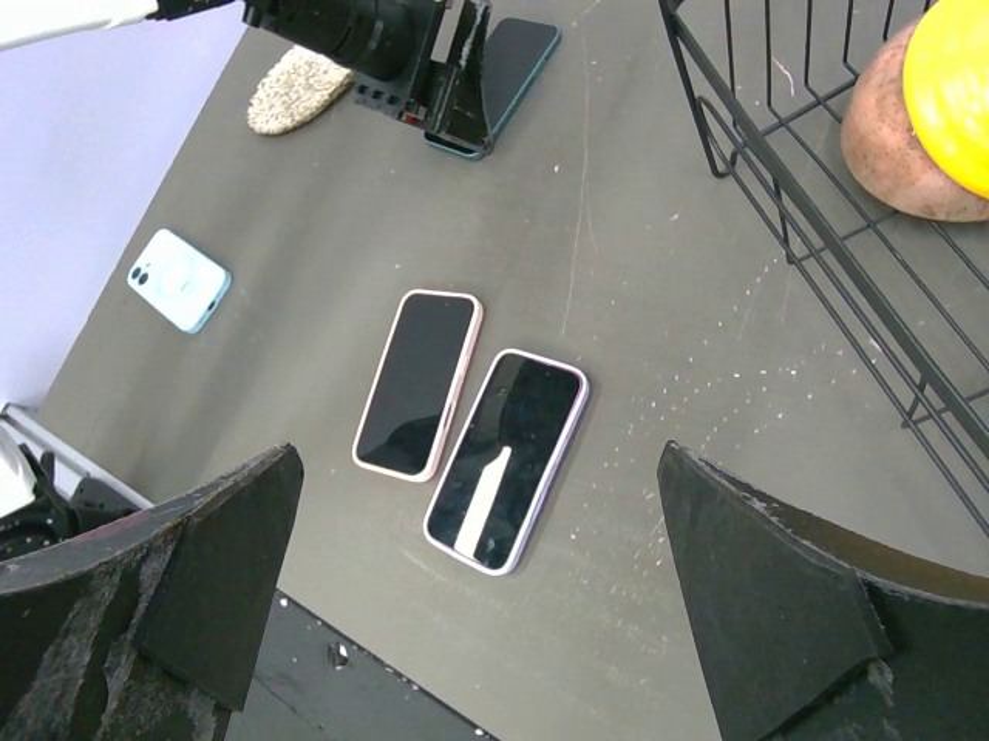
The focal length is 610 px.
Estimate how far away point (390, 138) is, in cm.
59.4
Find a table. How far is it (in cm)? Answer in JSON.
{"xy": [478, 618], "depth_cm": 40.7}
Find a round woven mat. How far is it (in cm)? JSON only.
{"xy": [299, 91], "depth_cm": 67.1}
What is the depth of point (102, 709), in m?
0.07
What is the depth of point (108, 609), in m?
0.07
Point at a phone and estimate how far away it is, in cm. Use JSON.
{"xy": [181, 280], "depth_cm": 63.9}
